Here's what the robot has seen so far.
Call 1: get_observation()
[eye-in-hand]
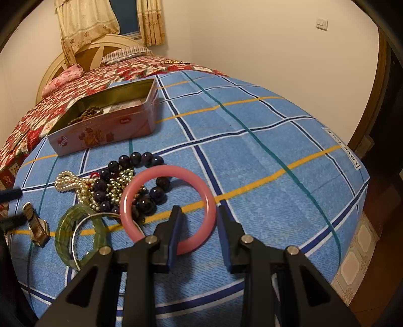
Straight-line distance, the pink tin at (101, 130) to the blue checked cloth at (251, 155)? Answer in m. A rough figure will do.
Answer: Approximately 0.20 metres
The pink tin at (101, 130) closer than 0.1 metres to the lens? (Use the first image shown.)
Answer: No
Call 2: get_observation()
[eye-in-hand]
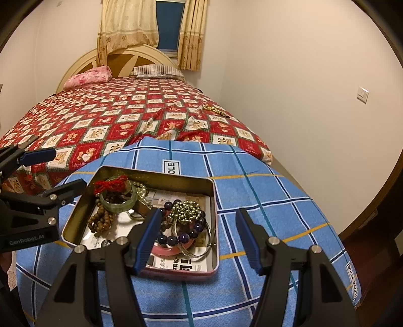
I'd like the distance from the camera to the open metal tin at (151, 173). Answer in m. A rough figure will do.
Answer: Approximately 0.24 metres
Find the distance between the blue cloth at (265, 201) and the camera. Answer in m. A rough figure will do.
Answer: Approximately 0.27 metres
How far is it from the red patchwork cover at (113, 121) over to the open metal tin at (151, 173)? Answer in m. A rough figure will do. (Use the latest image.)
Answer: Approximately 0.35 metres
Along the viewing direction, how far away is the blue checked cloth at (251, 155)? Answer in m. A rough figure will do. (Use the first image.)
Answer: Approximately 0.16 metres
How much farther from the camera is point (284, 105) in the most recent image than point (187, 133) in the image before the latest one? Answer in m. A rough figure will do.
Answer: 0.96 metres
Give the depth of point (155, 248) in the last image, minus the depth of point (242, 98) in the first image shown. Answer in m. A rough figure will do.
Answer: -0.08 metres
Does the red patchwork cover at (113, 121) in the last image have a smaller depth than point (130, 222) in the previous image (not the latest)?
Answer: No
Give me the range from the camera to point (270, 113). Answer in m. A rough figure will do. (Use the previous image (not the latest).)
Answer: Approximately 0.22 metres
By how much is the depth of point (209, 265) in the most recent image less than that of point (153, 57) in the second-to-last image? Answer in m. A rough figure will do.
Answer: 0.91 metres
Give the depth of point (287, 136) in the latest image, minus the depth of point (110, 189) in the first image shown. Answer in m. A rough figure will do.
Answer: 1.06 metres
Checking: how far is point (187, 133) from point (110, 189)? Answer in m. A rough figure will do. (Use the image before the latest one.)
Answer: Approximately 0.12 metres
